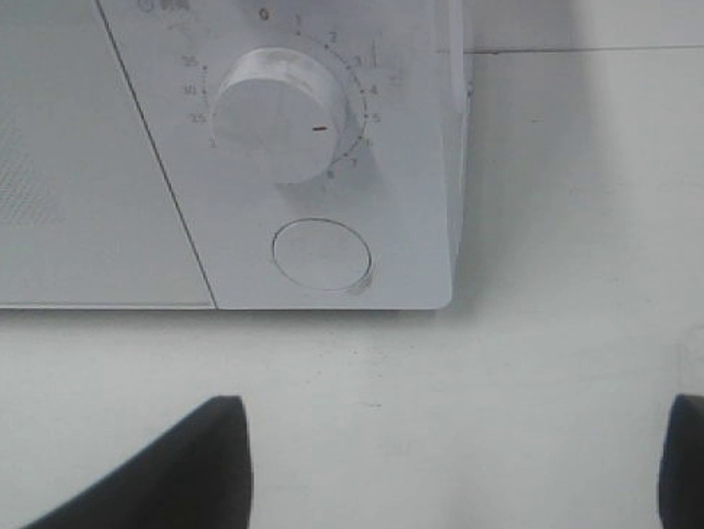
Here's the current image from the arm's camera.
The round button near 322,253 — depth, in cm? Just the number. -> 26.2
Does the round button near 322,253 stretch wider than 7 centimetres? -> Nope
